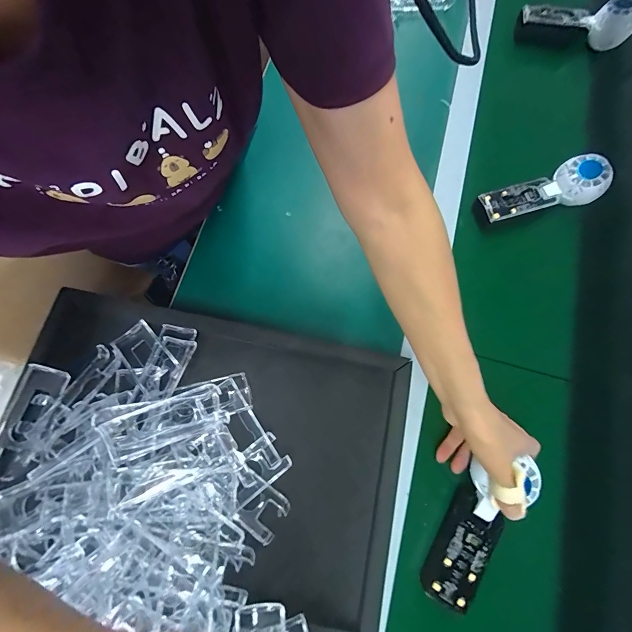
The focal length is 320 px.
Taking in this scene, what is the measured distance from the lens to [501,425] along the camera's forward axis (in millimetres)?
291

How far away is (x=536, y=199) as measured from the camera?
431 mm

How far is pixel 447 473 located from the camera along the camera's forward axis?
0.36m

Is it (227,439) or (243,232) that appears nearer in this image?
(227,439)

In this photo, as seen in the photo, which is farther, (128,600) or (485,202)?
(485,202)

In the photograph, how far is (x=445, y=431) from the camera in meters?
0.36

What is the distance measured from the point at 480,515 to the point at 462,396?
15.1cm

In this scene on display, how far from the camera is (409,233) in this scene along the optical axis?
250 millimetres

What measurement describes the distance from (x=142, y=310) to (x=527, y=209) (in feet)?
1.70

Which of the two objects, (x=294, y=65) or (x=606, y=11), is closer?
(x=294, y=65)

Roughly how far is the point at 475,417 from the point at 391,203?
200 millimetres

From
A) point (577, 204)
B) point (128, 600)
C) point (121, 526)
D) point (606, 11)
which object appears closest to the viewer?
point (128, 600)

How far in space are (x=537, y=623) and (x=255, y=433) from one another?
367 mm

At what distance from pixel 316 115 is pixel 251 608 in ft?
1.32

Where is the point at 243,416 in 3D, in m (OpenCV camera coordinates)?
(-0.080, 0.112, 0.350)

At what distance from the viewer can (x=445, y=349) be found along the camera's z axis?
0.28 metres

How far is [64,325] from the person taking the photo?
0.37 metres

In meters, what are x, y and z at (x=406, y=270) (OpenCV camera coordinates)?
(0.074, -0.037, 0.258)

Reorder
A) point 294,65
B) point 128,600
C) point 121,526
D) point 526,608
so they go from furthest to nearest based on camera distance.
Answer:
point 526,608, point 121,526, point 128,600, point 294,65

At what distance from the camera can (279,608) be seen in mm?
287

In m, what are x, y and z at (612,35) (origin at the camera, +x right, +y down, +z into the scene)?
(0.502, -0.477, 0.535)

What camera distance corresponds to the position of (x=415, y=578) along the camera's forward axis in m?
0.40

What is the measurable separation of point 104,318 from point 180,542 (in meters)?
0.26
